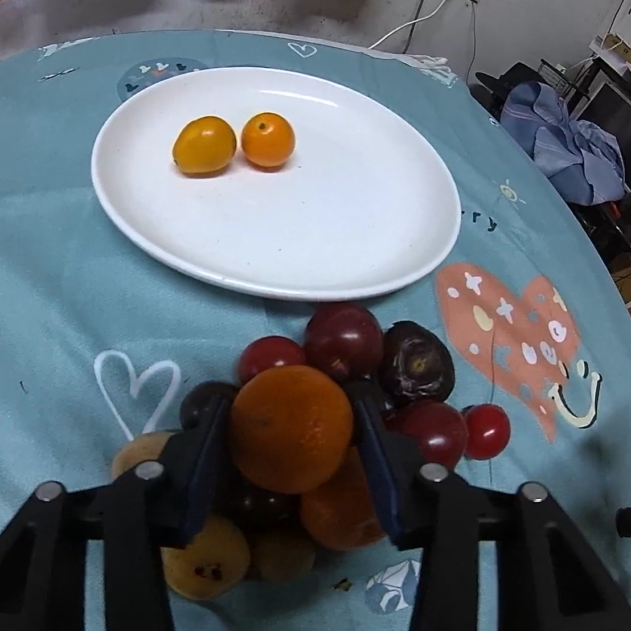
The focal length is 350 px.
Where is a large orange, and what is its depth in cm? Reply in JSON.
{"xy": [292, 430], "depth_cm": 10.1}
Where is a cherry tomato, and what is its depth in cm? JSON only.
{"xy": [487, 431], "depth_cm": 15.4}
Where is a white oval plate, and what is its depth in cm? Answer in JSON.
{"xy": [319, 240], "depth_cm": 20.9}
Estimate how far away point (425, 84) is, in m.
0.394
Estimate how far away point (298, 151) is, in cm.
24.9
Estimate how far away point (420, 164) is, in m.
0.252
